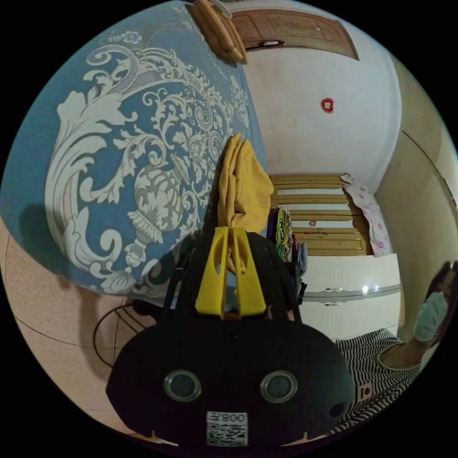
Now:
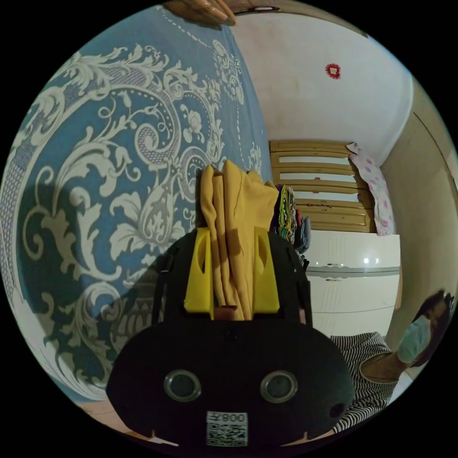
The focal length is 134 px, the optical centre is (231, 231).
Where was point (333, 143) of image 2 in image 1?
[327, 175]
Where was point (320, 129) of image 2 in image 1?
[316, 162]
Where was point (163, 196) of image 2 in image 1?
[201, 141]
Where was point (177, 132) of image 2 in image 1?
[210, 120]
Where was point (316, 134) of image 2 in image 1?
[312, 168]
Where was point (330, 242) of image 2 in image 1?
[328, 266]
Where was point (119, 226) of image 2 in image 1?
[181, 133]
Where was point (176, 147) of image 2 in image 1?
[209, 126]
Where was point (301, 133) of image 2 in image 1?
[298, 168]
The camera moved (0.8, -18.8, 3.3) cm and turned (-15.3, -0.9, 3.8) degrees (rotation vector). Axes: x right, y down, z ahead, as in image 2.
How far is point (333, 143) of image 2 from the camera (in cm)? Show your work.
Same point in image 1: (327, 175)
Lens distortion: too large to triangulate
Depth ≈ 211.2 cm
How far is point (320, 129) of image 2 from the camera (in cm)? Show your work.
Same point in image 1: (316, 162)
Lens distortion: too large to triangulate
Depth ≈ 194.4 cm
